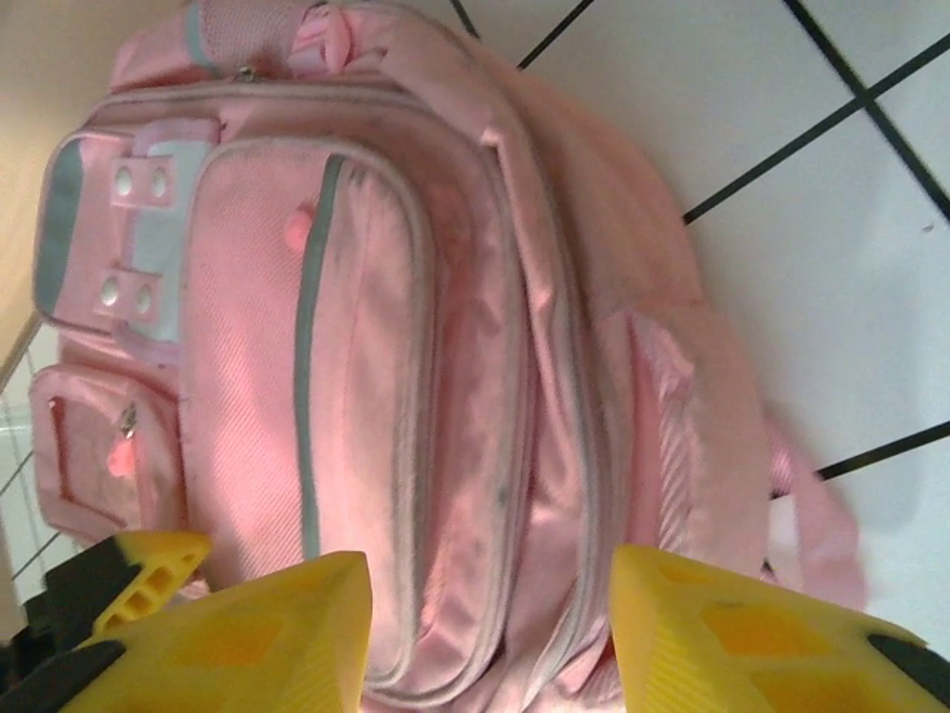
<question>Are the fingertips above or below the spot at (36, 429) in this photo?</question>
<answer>below</answer>
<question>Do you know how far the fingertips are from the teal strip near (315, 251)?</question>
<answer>approximately 6.0 inches</answer>
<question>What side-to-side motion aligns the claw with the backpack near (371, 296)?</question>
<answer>1.5 inches left</answer>
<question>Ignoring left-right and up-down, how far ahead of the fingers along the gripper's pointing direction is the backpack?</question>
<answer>approximately 4.7 inches</answer>
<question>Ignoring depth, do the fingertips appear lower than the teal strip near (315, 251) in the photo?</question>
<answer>yes</answer>
